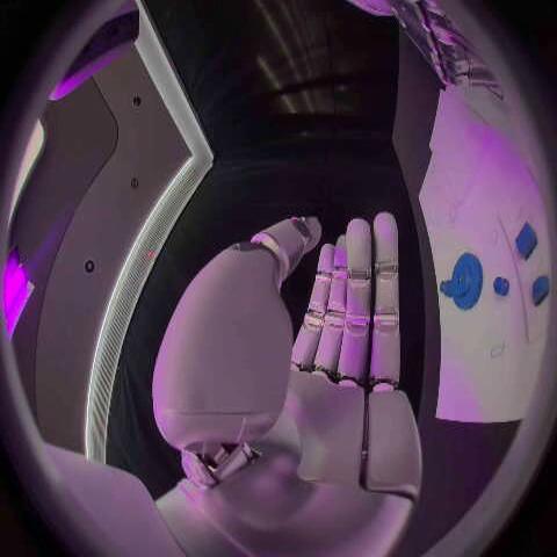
Could you estimate how far point (222,161) is from the camera (mm)? Answer: Approximately 1465mm.
Along the viewing direction, how far away is point (201,223) (mm)? Answer: Approximately 1121mm.
Is distance camera to point (251,123) smaller than 2000mm? Answer: Yep.
What depth would a depth sensor at the camera report for point (296,171) (mm)? Answer: Approximately 1006mm.
